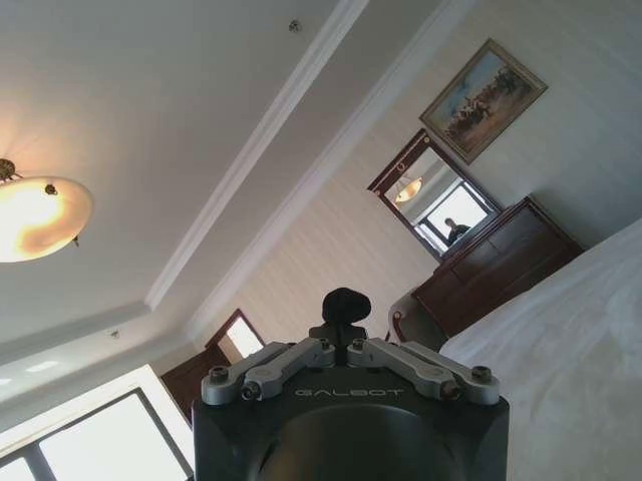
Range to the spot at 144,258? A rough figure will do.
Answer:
3.5 metres
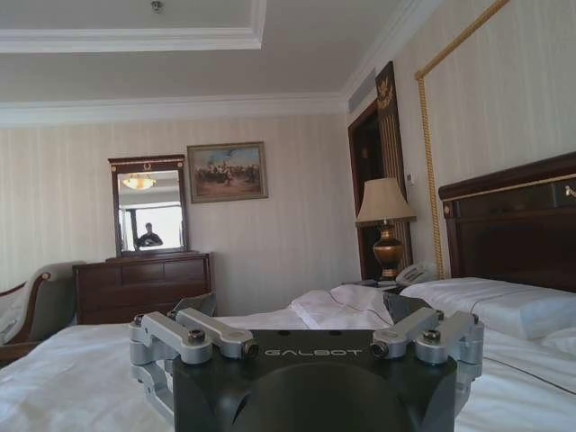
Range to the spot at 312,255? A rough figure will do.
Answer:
3.8 metres
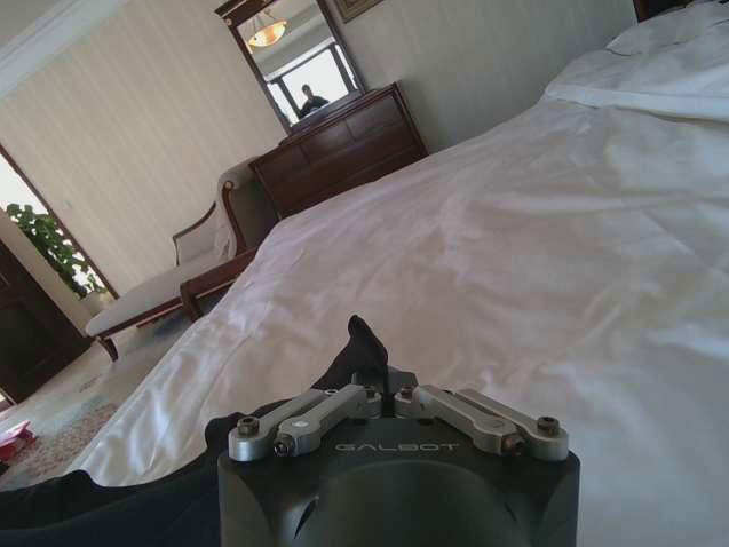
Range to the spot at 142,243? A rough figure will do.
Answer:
4.1 metres
